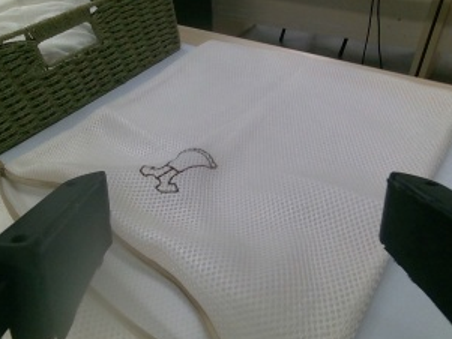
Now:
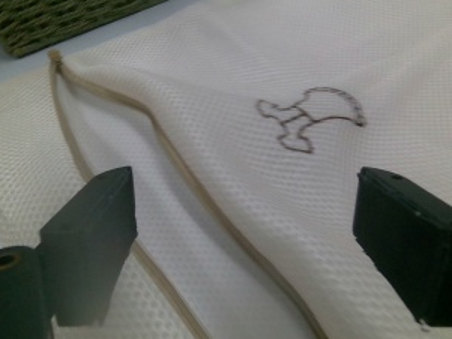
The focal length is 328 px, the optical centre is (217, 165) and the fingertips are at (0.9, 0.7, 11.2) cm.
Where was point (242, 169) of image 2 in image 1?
[132, 210]
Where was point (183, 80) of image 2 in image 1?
[95, 162]
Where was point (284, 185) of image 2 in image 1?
[161, 215]
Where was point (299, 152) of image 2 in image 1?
[170, 192]
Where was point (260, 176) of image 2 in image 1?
[144, 212]
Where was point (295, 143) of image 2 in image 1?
[166, 188]
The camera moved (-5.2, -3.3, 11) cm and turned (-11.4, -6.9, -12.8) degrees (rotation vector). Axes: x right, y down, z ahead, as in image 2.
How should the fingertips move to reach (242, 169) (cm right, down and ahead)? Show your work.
In image 1: (132, 210)
Lens distortion: small
Corrected for the turn = (132, 210) rotated by (11.4, 6.9, 12.8) degrees = (173, 130)
Parallax in x = 173 - 242 = -69 px
Pixels from centre = 173 - 217 = -44 px
Depth = (focal length * move right - pixels from centre * move ahead) / parallax = (328 * (-5.2) - (-44) * 11) / (-69) = (-1705.6 - (-484)) / (-69) = -1221.6 / (-69) = 17.7 cm
Right of the camera = (x - centre x) * depth / focal length = (242 - 217) * 17.7 / 328 = 1.3 cm
Down from the camera = (y - centre y) * depth / focal length = (169 - 165) * 17.7 / 328 = 0.2 cm
Offset = (right, down, depth) - fingertips = (1.3, 0.2, 17.7) - (0.9, 0.7, 11.2) = (0.4, -0.5, 6.5) cm
Between the fingers? no
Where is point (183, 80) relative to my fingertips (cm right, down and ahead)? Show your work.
In image 1: (95, 162)
Lens distortion: small
Corrected for the turn = (95, 162) rotated by (11.4, 6.9, 12.8) degrees = (146, 75)
Parallax in x = 146 - 183 = -37 px
Pixels from centre = 146 - 217 = -71 px
Depth = (focal length * move right - pixels from centre * move ahead) / parallax = (328 * (-5.2) - (-71) * 11) / (-37) = (-1705.6 - (-781)) / (-37) = -924.6 / (-37) = 25.0 cm
Right of the camera = (x - centre x) * depth / focal length = (183 - 217) * 25.0 / 328 = -2.6 cm
Down from the camera = (y - centre y) * depth / focal length = (80 - 165) * 25.0 / 328 = -6.5 cm
Offset = (right, down, depth) - fingertips = (-2.6, -6.5, 25.0) - (0.9, 0.7, 11.2) = (-3.5, -7.2, 13.8) cm
Between the fingers? no
